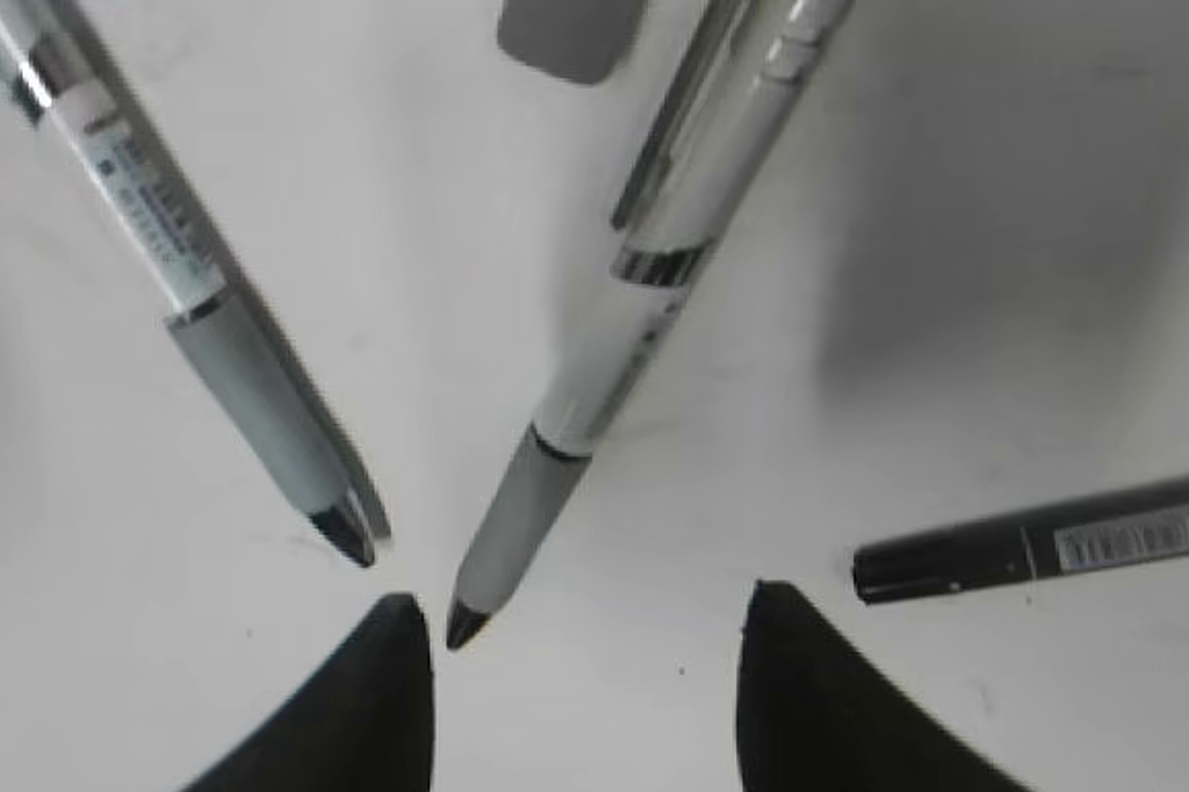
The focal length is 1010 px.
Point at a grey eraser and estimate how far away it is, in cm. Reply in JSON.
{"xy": [568, 31], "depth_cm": 12.0}
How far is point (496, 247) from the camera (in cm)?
14.6
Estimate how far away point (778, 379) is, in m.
0.153
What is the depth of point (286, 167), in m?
0.144
